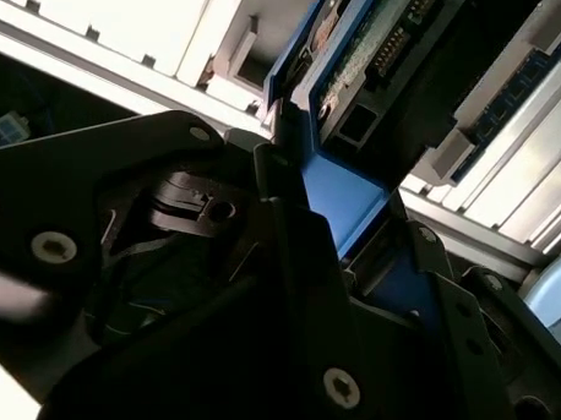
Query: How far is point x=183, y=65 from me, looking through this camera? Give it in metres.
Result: 0.334 metres
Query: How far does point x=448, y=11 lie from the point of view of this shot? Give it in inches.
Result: 4.2 inches
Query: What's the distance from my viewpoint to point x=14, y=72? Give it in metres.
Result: 1.161 metres
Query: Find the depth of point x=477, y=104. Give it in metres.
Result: 0.345 metres
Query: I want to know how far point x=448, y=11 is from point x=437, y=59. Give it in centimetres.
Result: 1.1 centimetres
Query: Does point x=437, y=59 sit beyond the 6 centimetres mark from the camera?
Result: Yes
